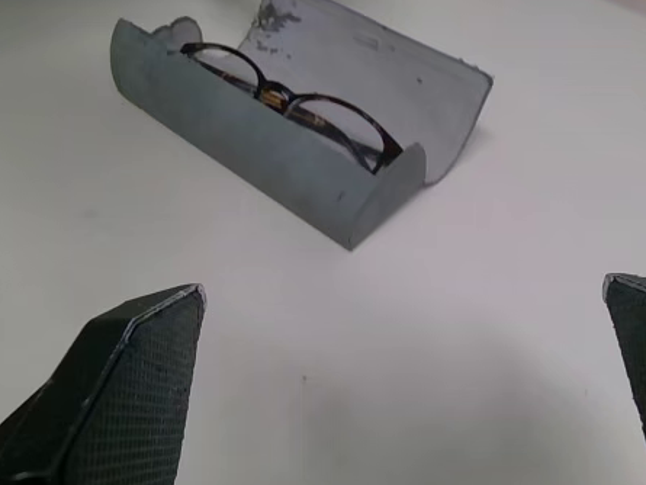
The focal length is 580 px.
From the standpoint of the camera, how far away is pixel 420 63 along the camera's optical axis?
0.297 metres

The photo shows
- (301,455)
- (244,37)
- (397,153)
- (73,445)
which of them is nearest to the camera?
(73,445)

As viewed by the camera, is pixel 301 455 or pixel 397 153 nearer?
pixel 301 455

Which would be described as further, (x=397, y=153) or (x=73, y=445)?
(x=397, y=153)

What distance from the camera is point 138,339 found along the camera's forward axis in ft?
0.247

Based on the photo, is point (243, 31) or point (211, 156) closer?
point (211, 156)

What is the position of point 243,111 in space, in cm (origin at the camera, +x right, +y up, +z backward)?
(-3.4, 5.7, -25.5)

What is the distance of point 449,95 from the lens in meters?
0.293

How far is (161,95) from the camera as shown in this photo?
0.280 m

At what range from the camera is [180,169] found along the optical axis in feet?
0.885

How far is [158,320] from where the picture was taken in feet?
0.271

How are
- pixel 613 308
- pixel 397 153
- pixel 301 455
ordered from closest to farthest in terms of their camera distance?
pixel 613 308 < pixel 301 455 < pixel 397 153

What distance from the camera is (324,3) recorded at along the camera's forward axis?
0.317 meters

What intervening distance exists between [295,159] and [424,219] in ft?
0.213

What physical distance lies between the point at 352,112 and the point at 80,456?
0.876ft

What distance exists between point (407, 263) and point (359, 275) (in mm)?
23

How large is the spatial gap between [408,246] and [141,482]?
189 millimetres

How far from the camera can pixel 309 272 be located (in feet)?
0.761

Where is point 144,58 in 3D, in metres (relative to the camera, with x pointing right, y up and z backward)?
(-0.082, 0.085, -0.276)

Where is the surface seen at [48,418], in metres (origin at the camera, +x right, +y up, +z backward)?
(-0.029, -0.019, -0.062)

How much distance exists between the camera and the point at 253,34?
342 mm

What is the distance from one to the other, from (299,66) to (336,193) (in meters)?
0.119

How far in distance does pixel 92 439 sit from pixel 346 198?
0.595 feet
